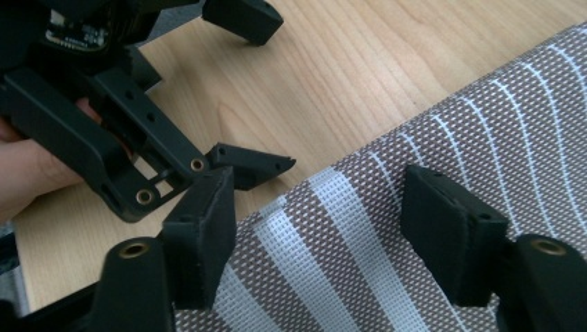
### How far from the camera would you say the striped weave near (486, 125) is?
118 mm.

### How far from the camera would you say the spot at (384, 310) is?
124 mm.

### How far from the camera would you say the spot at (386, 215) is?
99 mm.

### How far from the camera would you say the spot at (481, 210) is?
68 mm.

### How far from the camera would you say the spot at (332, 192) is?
111 mm.

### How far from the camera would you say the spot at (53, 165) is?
119 mm.

